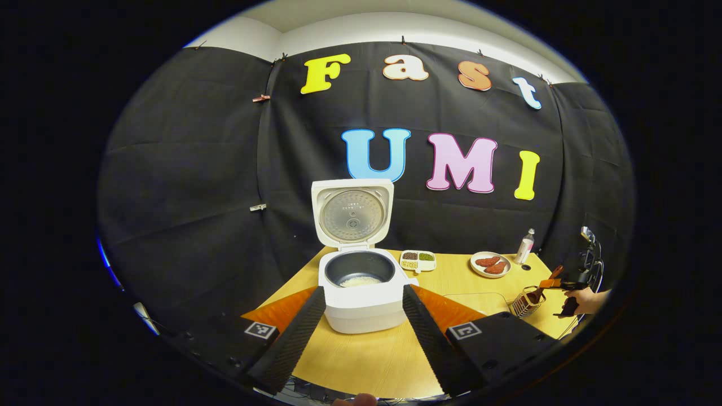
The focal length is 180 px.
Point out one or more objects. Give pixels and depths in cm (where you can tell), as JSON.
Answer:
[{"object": "holder", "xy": [525, 303]}, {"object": "white rice cooker", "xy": [361, 293], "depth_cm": 34.0}]

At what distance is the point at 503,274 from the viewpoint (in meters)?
0.52

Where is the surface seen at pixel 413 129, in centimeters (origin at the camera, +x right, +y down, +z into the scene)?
(23.8, -41.2, 74.3)

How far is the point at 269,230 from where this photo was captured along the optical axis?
988 mm

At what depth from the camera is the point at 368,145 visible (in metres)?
0.82

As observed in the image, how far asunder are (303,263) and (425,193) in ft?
2.89

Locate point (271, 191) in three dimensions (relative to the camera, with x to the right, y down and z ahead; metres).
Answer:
(-0.535, -0.110, 0.955)

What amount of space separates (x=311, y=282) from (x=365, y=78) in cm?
111.8

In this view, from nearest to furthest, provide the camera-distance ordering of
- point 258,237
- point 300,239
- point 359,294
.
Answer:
point 359,294, point 258,237, point 300,239

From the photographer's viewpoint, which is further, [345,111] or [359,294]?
[345,111]

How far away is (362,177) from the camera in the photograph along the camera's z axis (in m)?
0.87

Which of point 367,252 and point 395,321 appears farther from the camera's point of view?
point 367,252

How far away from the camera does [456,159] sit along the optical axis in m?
0.73

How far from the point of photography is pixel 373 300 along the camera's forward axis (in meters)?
0.32

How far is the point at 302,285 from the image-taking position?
0.59 metres

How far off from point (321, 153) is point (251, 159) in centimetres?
41.4

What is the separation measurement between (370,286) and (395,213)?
0.55m

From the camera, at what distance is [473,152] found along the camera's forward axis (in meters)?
0.69
